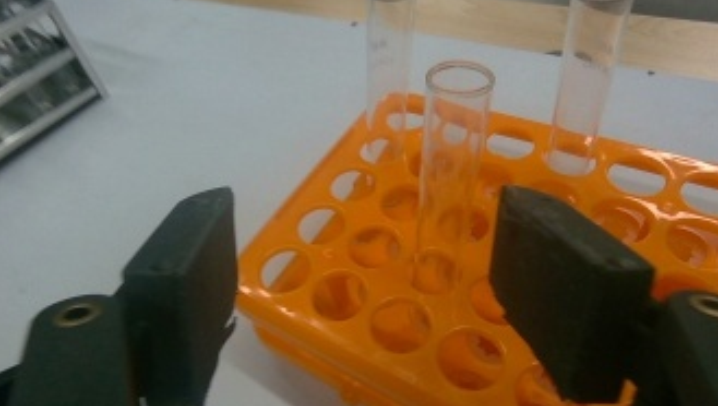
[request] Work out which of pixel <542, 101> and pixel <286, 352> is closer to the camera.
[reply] Pixel <286, 352>.
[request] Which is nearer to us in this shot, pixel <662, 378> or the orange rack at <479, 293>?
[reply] Pixel <662, 378>.
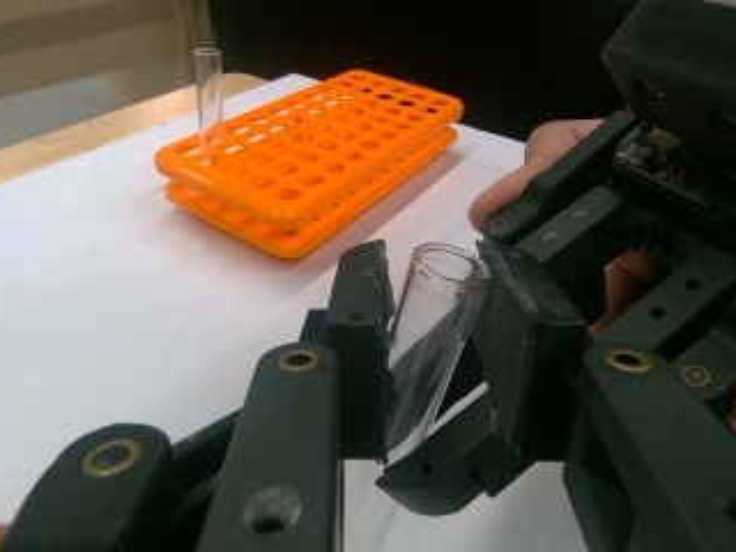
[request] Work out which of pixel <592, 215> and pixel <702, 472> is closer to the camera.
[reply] Pixel <702, 472>.
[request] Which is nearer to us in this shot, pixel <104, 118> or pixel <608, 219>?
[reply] Pixel <608, 219>.
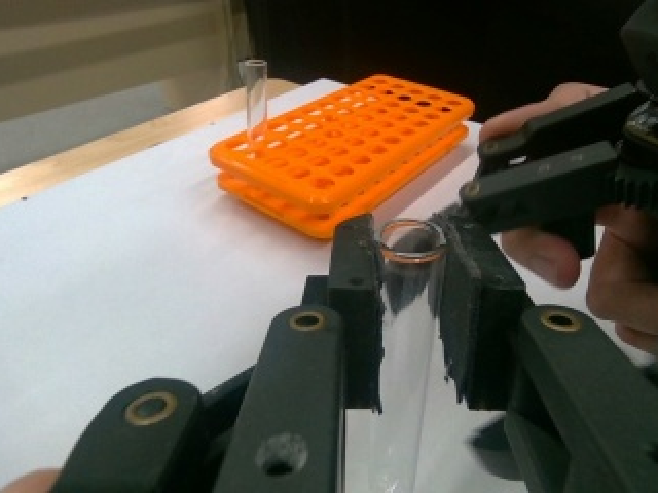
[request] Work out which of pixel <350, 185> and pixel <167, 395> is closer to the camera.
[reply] Pixel <167, 395>.
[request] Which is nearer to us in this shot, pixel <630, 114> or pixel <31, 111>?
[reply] Pixel <630, 114>.
